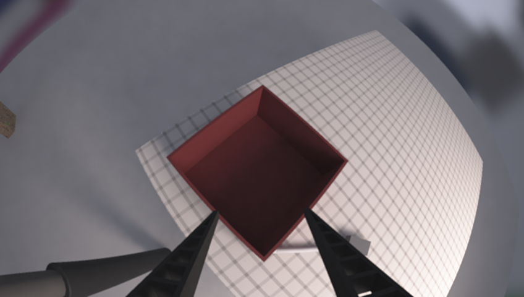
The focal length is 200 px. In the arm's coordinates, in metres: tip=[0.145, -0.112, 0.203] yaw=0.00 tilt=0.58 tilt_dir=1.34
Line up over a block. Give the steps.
Block: pixel (359, 244)
Spot straight below the gripper: (246, 221)
Gap right in the image ≈ 0.204 m
Gap up in the image ≈ -0.060 m
Image right, in the arm's axes = (cos(yaw), sin(yaw)) = (cos(0.00), sin(0.00)) = (1.000, 0.000)
Image up, in the arm's axes = (-sin(yaw), cos(yaw)) = (0.000, 1.000)
Move = gap right · image right + gap up · image up = 0.204 · (1.000, 0.000) + (-0.060) · (0.000, 1.000) = (0.204, -0.060) m
Goal = tip + move = (0.145, -0.112) + (0.204, -0.060) = (0.349, -0.172) m
Distance to move = √(0.204² + (-0.060)²) = 0.213 m
Already lined up (within 0.02 m)? 0.213 ≥ 0.02, so no
